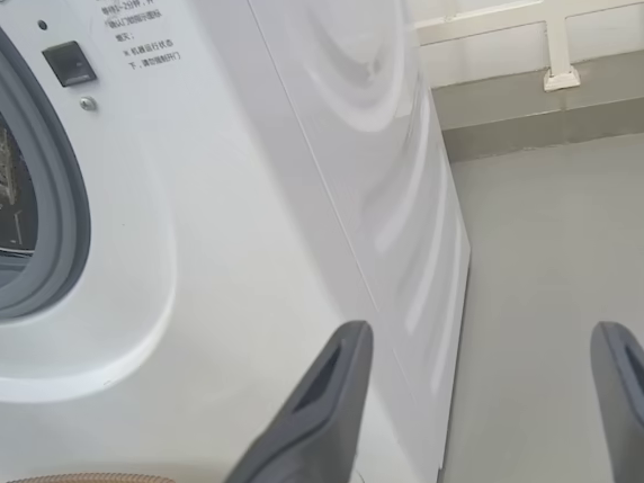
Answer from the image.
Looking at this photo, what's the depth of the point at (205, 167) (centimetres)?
Somewhere near 31.5 cm.
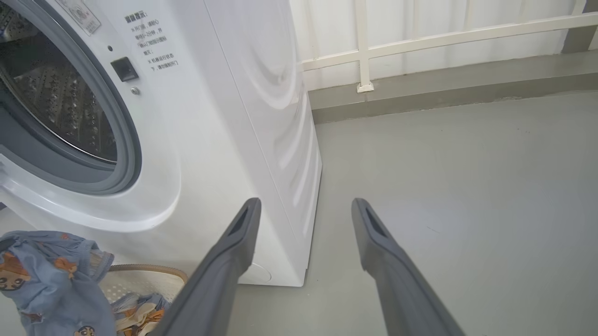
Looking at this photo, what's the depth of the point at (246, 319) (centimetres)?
Somewhere near 42.8 cm.
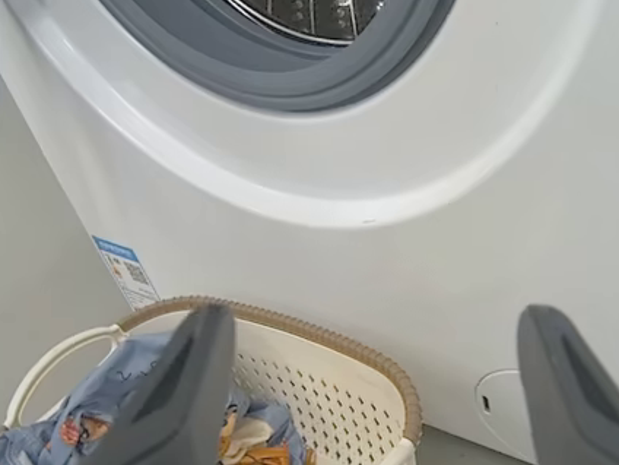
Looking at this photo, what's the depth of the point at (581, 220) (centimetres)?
Somewhere near 33.6 cm.
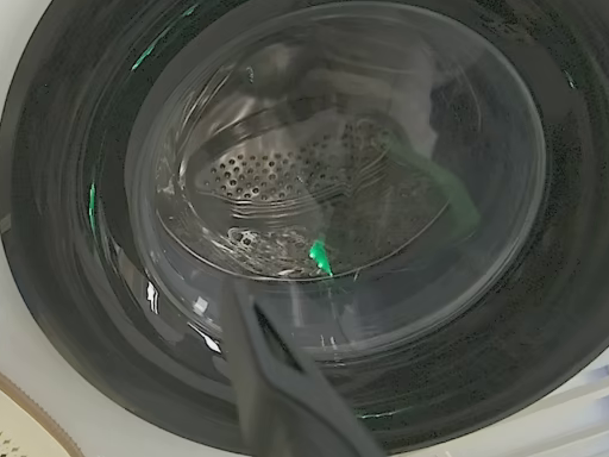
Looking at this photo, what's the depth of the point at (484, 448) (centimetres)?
Somewhere near 187.2 cm.
